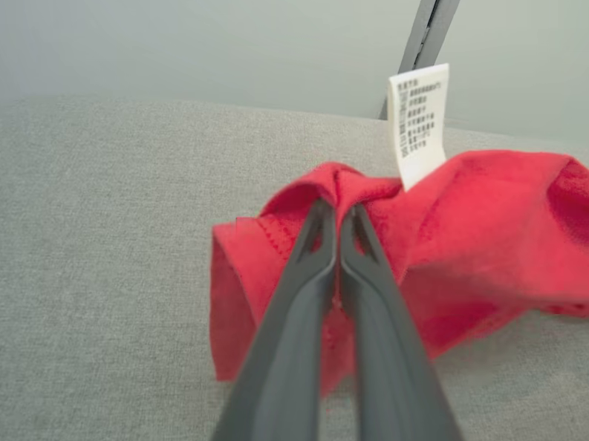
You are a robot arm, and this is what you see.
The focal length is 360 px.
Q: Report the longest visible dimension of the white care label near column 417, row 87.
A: The longest side of the white care label near column 417, row 87 is approximately 3.2 cm.
